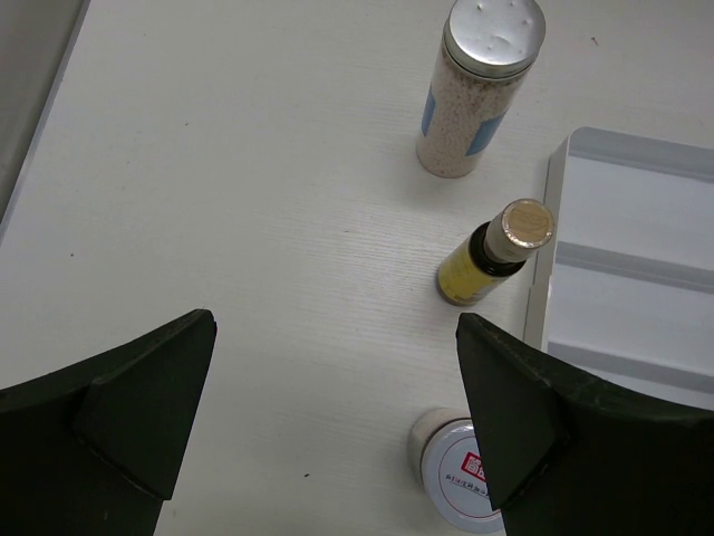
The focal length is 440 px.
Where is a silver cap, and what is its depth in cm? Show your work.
Position in the image: (494, 38)
Opposite edges: (444, 39), (543, 39)
Apparent size = 543 − 444 = 99 px
True size ≈ 5.8 cm
Distance = focal length × true size / apparent size = 440 × 5.8 / 99 = 25.8 cm
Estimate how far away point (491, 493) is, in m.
0.114
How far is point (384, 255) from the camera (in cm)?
37.7
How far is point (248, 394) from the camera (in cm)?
35.4
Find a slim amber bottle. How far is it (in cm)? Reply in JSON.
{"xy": [502, 245], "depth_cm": 23.0}
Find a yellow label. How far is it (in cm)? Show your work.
Position in the image: (462, 281)
Opposite edges: (449, 256), (481, 297)
Apparent size = √((481 − 449)² + (297 − 256)²) = 52 px
True size ≈ 3.8 cm
Distance = focal length × true size / apparent size = 440 × 3.8 / 52 = 32.2 cm
